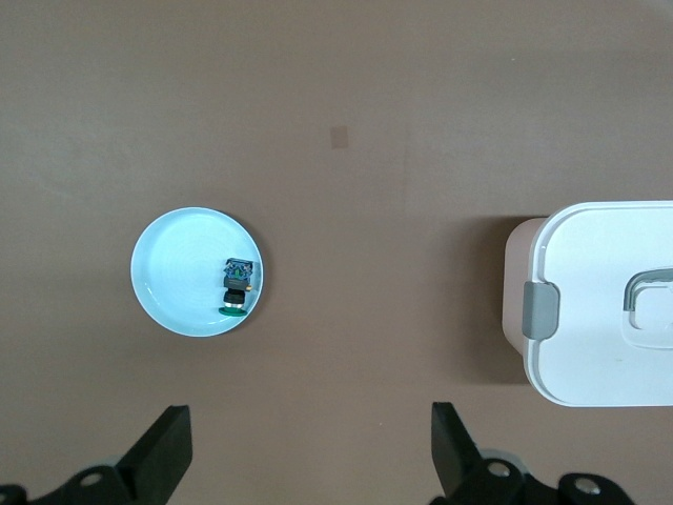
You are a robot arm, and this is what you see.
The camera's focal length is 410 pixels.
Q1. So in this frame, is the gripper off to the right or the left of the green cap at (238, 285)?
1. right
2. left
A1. 1

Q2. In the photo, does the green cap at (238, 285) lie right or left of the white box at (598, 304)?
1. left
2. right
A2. 1

